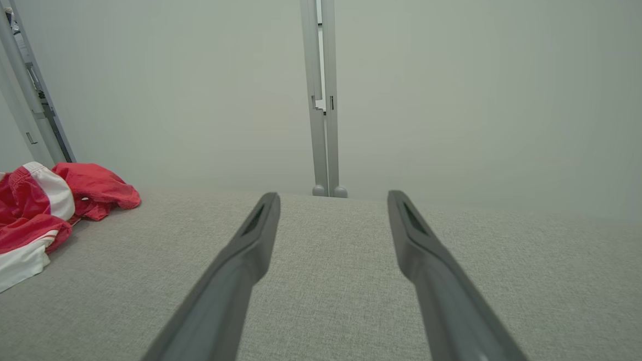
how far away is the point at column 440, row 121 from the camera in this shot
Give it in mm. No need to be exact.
approximately 667 millimetres
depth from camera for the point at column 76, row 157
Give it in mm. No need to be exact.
approximately 1060 millimetres
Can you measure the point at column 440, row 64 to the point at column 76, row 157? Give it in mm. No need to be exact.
approximately 1336 millimetres
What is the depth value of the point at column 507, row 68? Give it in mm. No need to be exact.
approximately 584 millimetres
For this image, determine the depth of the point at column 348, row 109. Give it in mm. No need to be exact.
approximately 718 millimetres
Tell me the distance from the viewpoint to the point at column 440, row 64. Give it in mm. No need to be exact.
approximately 617 millimetres
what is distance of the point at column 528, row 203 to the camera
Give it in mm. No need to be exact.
approximately 686 millimetres
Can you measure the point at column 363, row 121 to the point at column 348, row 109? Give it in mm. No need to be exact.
approximately 51 millimetres
